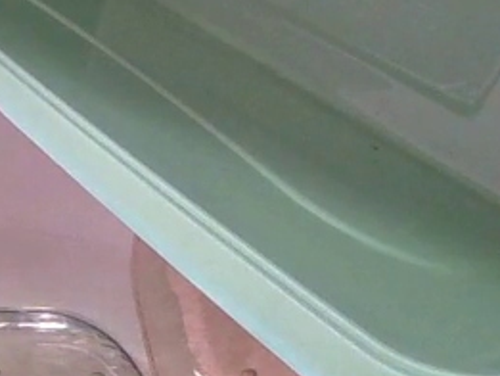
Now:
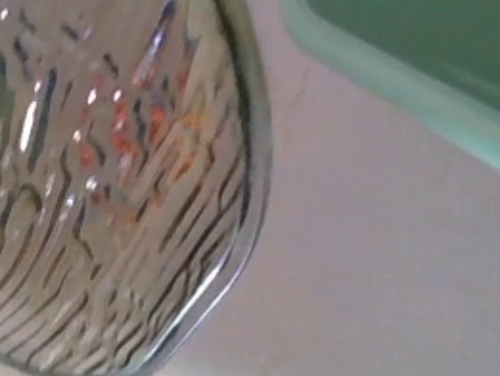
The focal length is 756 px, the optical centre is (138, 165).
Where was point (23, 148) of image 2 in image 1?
out of view
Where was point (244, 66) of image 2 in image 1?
moved
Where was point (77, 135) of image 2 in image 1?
out of view
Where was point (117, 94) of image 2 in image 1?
out of view
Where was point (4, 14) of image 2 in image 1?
out of view
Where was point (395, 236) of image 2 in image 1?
out of view
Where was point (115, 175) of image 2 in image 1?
out of view
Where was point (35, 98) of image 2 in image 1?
out of view
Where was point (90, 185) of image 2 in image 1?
out of view
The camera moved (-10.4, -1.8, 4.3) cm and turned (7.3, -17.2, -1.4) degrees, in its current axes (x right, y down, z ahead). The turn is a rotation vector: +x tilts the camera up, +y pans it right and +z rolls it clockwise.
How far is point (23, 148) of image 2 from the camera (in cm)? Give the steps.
In image 1: out of view, so can't triangulate
Depth: about 13.6 cm
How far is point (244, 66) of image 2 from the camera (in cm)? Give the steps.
In image 1: it moved, so can't triangulate
Depth: about 9.6 cm
